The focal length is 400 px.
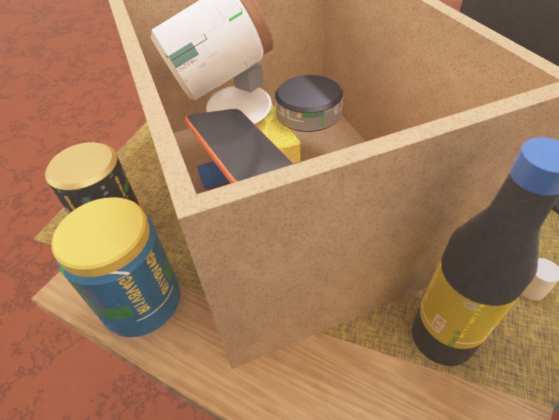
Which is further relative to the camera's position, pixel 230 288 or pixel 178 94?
pixel 178 94

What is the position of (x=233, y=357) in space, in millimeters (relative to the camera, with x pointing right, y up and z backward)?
(-42, -134, -363)

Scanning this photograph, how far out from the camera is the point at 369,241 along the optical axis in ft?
1.03

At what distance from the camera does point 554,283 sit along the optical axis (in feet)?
1.28

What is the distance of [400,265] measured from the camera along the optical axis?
0.36m

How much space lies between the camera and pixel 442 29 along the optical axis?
381 mm

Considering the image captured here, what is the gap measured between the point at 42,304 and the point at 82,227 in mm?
159

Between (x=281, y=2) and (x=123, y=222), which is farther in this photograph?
(x=281, y=2)

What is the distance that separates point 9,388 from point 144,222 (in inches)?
52.10

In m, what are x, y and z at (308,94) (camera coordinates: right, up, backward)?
(0.035, 0.142, -0.489)

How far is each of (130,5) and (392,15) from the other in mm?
310

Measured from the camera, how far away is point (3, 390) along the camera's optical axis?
127.6cm

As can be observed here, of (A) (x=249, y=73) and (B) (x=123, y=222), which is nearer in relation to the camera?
(B) (x=123, y=222)

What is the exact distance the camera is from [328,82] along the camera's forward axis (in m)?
0.51

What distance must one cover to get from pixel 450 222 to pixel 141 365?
1.039 feet

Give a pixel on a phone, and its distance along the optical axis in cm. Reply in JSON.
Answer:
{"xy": [236, 144], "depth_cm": 43.2}

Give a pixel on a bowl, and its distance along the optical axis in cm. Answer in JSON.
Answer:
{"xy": [242, 101], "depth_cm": 53.2}

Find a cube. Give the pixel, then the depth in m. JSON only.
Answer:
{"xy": [249, 78], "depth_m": 0.505}

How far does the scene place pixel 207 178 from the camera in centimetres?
51.3

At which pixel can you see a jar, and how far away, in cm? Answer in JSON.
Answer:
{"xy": [117, 266], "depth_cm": 32.4}

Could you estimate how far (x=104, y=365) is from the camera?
4.315ft
